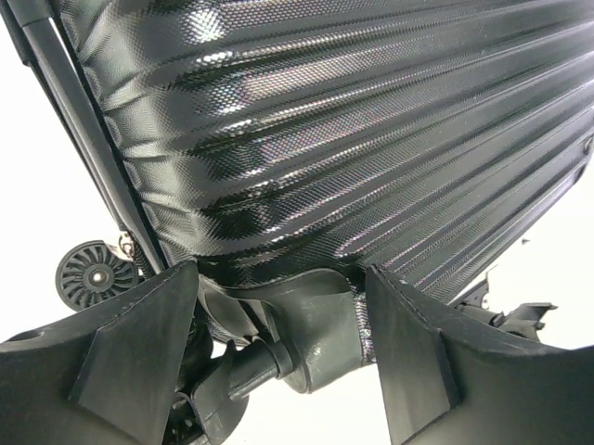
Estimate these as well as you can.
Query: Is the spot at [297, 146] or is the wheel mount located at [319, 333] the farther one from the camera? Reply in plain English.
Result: The wheel mount located at [319, 333] is deeper.
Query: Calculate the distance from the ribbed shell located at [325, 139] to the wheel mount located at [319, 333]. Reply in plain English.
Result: That's roughly 7.8 centimeters.
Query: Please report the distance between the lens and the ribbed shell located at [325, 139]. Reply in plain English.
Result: The ribbed shell located at [325, 139] sits about 13.1 centimeters away.
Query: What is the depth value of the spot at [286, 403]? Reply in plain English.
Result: The spot at [286, 403] sits about 39.9 centimeters away.
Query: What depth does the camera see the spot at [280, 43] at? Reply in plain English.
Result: The camera is 11.7 centimeters from the spot at [280, 43].
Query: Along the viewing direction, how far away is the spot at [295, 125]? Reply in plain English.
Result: That's 12.4 centimeters.
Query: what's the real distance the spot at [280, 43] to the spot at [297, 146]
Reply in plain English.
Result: The distance is about 3.3 centimeters.
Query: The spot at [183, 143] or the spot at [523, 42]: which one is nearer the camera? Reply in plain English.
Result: Closer: the spot at [183, 143]
